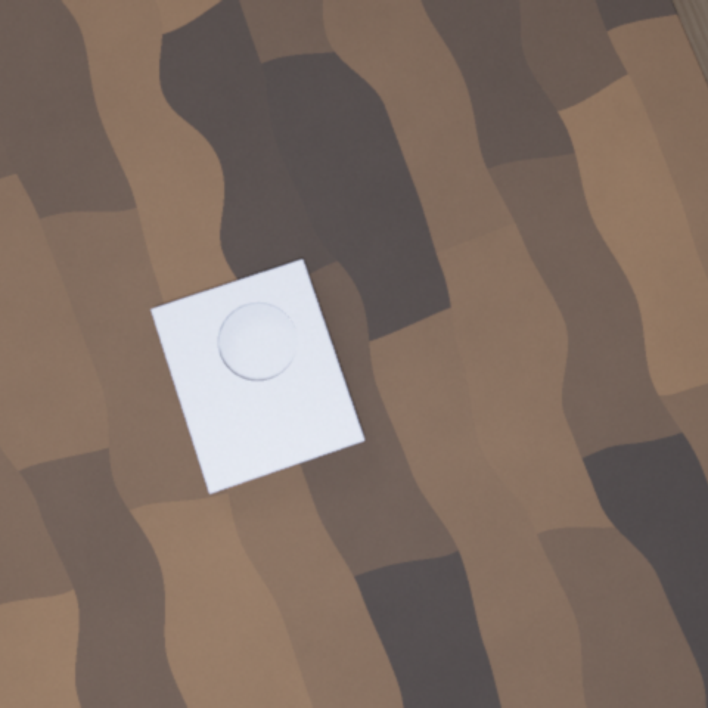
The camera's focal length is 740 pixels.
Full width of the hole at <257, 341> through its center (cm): 3
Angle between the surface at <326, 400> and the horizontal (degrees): 0
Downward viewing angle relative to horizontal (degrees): 83
